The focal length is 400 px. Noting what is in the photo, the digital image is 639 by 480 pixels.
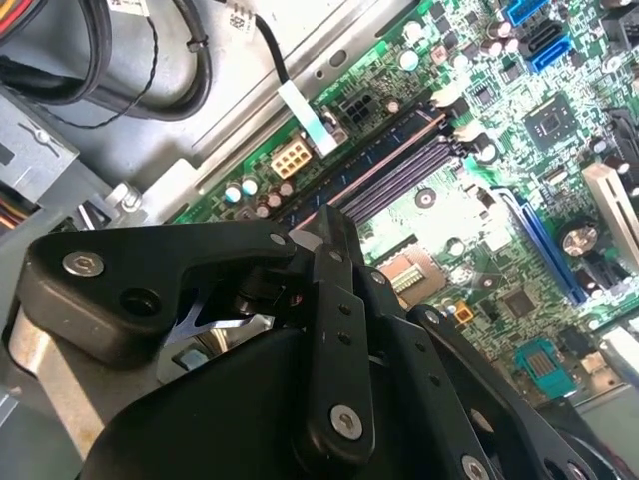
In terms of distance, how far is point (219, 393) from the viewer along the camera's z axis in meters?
0.065

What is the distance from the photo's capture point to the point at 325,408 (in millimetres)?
63

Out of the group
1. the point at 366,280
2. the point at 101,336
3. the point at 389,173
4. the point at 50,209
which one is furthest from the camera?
the point at 389,173

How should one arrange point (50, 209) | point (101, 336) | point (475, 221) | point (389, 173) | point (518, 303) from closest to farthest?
point (101, 336) → point (50, 209) → point (389, 173) → point (475, 221) → point (518, 303)

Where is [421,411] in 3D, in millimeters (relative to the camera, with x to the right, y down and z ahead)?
(19, 31, 72)

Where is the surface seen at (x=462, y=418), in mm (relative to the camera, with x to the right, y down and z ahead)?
(27, 33, 73)

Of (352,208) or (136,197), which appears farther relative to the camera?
(352,208)

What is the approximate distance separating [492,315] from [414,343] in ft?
0.634

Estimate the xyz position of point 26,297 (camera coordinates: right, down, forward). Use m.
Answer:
(-0.048, 0.010, 0.065)

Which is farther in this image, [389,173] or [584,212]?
[584,212]

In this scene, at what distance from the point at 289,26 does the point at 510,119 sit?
4.68 inches

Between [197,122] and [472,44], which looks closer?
[472,44]

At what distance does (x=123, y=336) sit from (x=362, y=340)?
46 mm

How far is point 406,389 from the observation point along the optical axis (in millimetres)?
78

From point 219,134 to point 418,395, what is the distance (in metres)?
0.175

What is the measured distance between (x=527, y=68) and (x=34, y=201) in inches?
9.02

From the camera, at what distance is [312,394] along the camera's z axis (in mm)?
64

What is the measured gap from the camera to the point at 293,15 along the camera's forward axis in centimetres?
18.5

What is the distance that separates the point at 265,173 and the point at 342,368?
148 mm

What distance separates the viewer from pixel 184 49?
0.189 meters

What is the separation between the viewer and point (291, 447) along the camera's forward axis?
0.204ft

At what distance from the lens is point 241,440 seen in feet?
0.196

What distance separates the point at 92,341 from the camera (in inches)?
2.52
